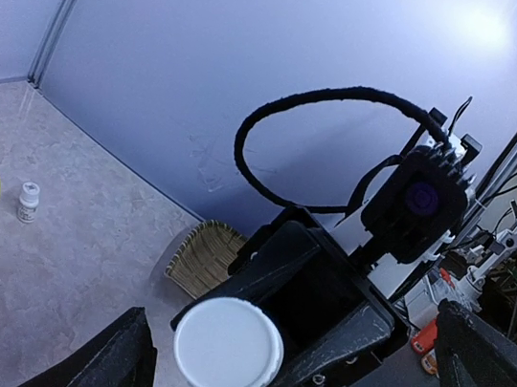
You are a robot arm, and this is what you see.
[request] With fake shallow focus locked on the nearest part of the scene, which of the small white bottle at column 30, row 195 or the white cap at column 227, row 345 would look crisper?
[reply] The white cap.
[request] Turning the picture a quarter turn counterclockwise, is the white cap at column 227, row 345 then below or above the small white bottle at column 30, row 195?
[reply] Above.
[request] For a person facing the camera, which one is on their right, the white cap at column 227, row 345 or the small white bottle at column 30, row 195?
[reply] The small white bottle.
